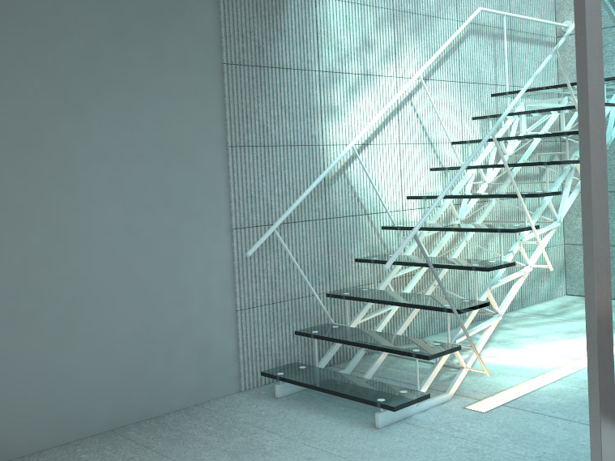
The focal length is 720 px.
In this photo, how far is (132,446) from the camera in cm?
288

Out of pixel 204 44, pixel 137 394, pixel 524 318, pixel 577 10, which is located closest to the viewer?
pixel 577 10

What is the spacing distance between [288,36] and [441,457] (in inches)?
86.9

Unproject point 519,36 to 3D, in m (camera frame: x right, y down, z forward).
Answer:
(1.55, -1.42, 5.29)

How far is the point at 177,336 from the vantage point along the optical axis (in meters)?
3.31

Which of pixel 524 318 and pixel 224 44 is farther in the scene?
pixel 524 318

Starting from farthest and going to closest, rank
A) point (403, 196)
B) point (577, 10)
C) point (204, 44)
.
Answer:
point (403, 196) → point (204, 44) → point (577, 10)

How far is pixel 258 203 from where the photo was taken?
3.62 m

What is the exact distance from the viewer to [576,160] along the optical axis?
3.93 m

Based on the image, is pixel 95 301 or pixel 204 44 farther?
pixel 204 44

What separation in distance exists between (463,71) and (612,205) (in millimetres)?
3109

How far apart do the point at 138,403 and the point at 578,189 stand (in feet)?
8.75

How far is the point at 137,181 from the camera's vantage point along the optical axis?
3147 millimetres

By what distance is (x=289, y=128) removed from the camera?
3760mm

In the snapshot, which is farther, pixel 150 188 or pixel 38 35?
pixel 150 188

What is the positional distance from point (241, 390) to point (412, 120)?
1.97 meters

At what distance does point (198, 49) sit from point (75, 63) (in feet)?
2.10

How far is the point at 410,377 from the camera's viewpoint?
3.70 metres

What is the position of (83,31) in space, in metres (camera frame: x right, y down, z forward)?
(-0.94, -0.84, 2.95)

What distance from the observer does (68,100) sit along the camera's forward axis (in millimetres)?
2914

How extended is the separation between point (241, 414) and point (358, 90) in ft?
6.38

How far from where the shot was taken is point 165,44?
127 inches

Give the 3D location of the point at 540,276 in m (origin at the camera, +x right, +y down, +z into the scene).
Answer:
(1.75, 0.34, 5.53)
